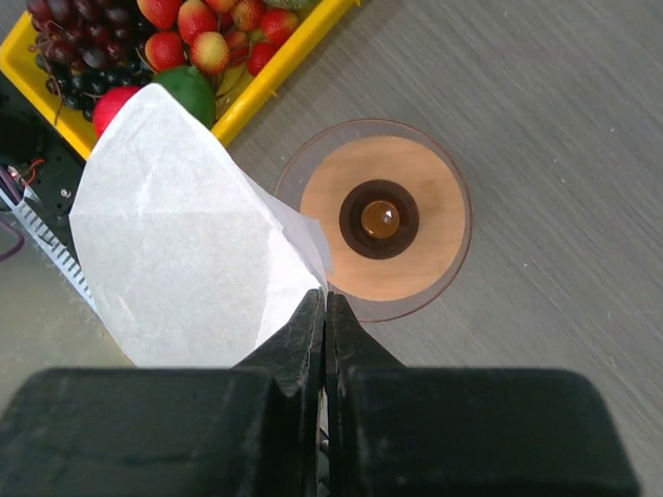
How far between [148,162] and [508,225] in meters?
0.370

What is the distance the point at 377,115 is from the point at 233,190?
0.321 m

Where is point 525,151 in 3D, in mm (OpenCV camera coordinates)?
(195, -97, 410)

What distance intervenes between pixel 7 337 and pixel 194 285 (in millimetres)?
543

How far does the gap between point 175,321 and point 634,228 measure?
0.434 meters

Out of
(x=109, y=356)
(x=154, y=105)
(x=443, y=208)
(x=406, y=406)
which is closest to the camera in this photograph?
(x=406, y=406)

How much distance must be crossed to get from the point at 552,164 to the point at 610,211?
0.242 feet

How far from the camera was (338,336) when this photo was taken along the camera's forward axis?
0.318 feet

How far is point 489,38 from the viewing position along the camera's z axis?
40.6cm

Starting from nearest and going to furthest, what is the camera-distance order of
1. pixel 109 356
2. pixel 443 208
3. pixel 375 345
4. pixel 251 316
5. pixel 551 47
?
pixel 375 345 < pixel 251 316 < pixel 443 208 < pixel 551 47 < pixel 109 356

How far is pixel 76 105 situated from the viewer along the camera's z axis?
0.441m

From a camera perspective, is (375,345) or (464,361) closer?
(375,345)

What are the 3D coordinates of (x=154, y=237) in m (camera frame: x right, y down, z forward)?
(-0.066, -0.004, 0.153)

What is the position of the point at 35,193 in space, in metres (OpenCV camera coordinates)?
(-0.367, -0.068, 0.505)

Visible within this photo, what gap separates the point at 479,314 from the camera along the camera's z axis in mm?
432

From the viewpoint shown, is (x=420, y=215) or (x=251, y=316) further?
(x=420, y=215)

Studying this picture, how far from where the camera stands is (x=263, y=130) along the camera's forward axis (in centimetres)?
45.4

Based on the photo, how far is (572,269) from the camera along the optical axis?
0.413 m

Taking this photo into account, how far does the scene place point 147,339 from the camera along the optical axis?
0.514ft

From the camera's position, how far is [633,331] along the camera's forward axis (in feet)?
1.339

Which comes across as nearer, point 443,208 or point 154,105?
point 154,105

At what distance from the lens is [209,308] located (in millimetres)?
158

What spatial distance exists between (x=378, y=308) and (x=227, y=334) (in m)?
0.283
